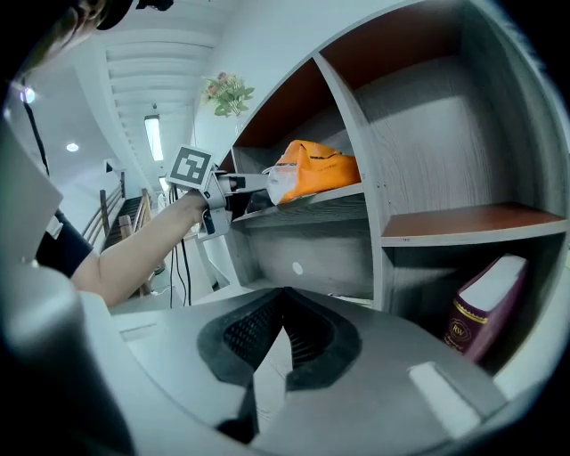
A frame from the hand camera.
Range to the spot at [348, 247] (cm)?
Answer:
roughly 31.0 cm
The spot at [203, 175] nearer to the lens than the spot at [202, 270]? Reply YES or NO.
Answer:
YES
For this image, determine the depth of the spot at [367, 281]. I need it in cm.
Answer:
roughly 29.0 cm
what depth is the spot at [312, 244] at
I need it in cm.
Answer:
roughly 39.5 cm
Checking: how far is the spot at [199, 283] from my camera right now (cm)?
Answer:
roughly 97.5 cm
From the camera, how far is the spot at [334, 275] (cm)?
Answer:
roughly 36.2 cm
